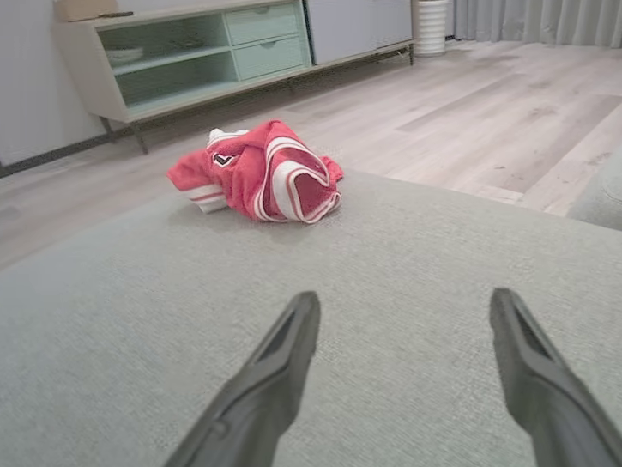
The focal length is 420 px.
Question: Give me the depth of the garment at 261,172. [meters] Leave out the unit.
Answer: 0.429

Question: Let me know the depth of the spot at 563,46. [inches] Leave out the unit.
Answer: 120.3

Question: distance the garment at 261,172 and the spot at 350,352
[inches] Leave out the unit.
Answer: 9.0

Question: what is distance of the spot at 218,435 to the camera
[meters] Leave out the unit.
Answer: 0.069

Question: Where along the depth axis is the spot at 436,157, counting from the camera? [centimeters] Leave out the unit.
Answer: 150.1

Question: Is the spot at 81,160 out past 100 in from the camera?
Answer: No.

